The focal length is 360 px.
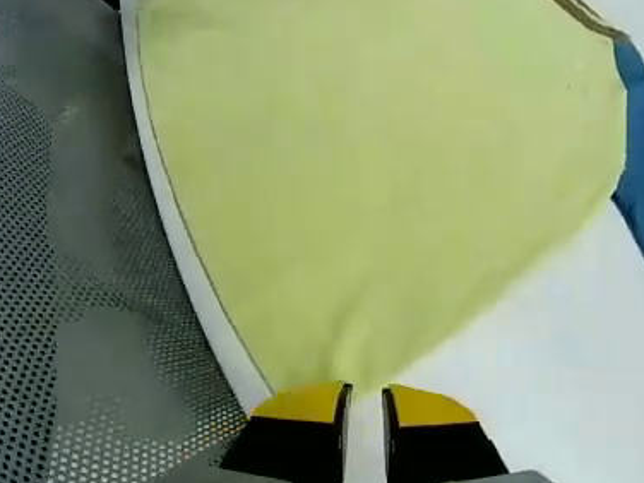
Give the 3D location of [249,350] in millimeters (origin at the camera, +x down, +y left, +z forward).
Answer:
(54, 36, 171)

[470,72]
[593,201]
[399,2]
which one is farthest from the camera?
[399,2]

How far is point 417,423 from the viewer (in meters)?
0.083

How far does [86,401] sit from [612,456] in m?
0.295

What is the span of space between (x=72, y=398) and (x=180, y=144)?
0.159 m

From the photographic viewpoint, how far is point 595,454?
0.139 m

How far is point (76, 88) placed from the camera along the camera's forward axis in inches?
8.51

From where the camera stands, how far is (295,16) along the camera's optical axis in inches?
9.41

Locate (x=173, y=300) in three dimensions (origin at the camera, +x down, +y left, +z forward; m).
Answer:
(0.033, 0.081, 0.184)

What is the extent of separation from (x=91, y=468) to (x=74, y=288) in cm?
9.6

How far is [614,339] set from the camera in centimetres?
16.0

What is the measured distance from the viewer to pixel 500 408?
155mm

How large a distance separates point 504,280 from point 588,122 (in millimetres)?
145

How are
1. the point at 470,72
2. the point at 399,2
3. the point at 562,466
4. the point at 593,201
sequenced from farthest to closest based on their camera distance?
the point at 399,2
the point at 470,72
the point at 593,201
the point at 562,466

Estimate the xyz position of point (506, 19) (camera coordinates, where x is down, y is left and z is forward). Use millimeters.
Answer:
(-185, -151, 232)

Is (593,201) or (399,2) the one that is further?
(399,2)

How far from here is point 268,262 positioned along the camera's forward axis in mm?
184

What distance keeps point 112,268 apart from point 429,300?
0.173 m

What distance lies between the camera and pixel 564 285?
172 mm

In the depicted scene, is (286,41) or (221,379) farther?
(286,41)

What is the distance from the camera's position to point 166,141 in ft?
0.686

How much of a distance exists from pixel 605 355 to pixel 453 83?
201 mm

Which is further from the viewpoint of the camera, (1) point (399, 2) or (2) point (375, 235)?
(1) point (399, 2)
